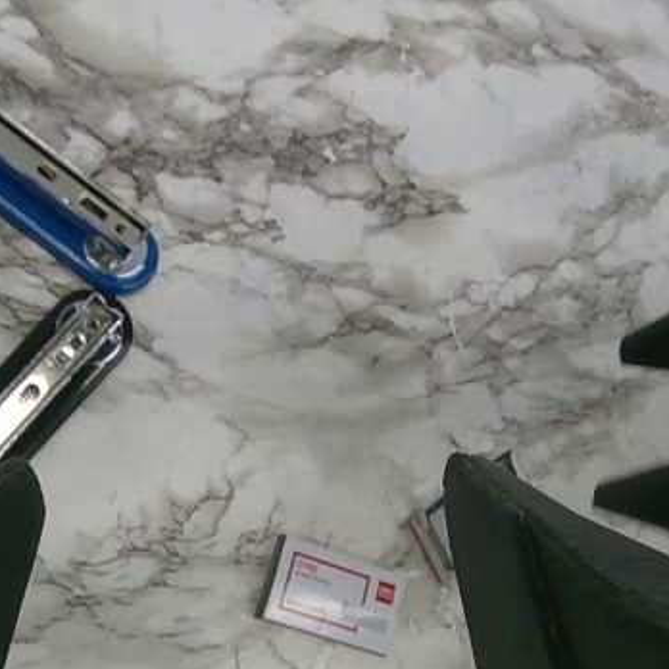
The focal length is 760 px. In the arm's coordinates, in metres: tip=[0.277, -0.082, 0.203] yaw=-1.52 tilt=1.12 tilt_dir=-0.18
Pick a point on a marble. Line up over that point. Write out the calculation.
Marble: pixel (431, 147)
Where the gripper would land: (68, 502)
Offset right in the picture: about 0.195 m
Offset up in the picture: about 0.202 m
Picture right, in the arm's axes = (cos(yaw), sin(yaw)) = (cos(-1.52), sin(-1.52)) = (0.051, -0.999)
Picture up, in the arm's axes = (-sin(yaw), cos(yaw)) = (0.999, 0.051)
Move = offset right * picture right + offset up * picture up = 0.195 * (0.051, -0.999) + 0.202 * (0.999, 0.051) = (0.212, -0.185) m
New position = tip + move = (0.277, -0.082) + (0.212, -0.185) = (0.489, -0.267) m
Length of the move = sqrt(0.212^2 + (-0.185)^2) = 0.281 m
Lined up before the move (within 0.02 m)? 0.281 >= 0.02, so no
